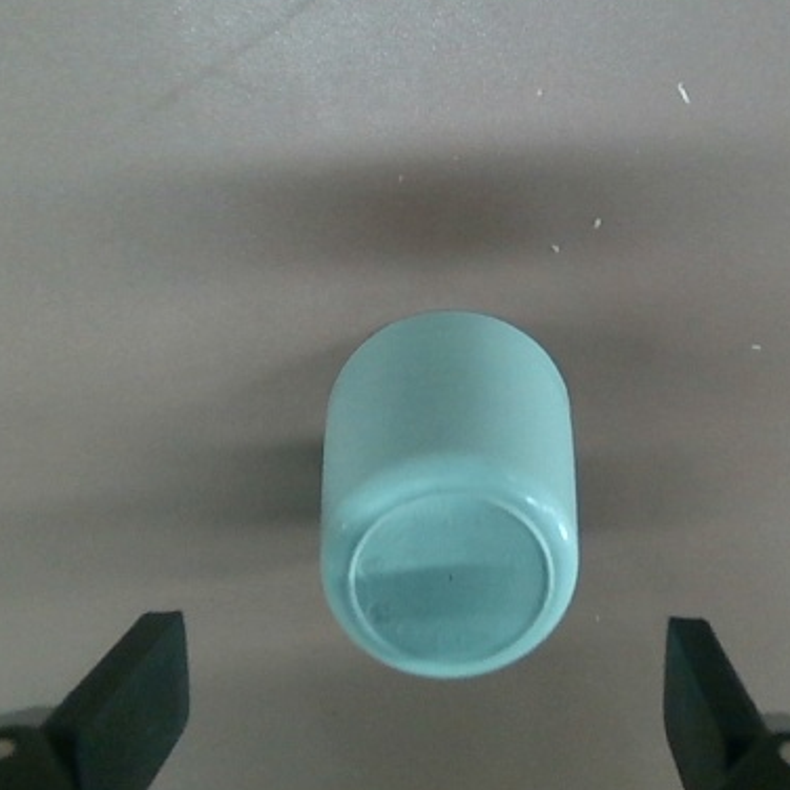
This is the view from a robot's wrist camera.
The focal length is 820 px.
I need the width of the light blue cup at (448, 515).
Approx. 5.8cm
